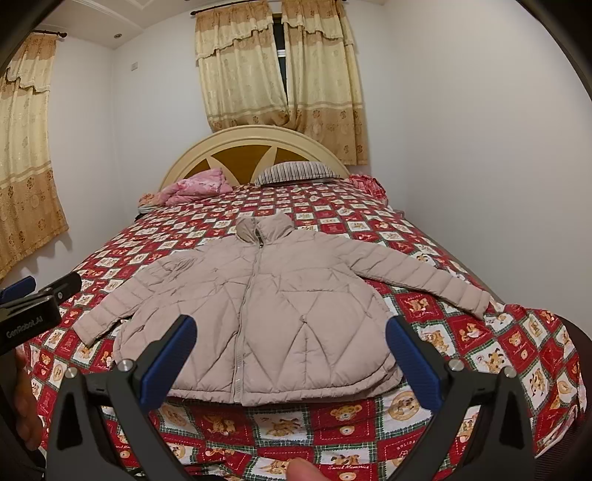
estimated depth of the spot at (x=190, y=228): 100.7 centimeters
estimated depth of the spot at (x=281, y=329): 33.3 centimeters
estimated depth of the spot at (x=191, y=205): 143.7 centimeters
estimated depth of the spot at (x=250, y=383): 26.1 centimeters
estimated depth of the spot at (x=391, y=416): 25.6 centimeters
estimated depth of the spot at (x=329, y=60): 143.6 centimeters
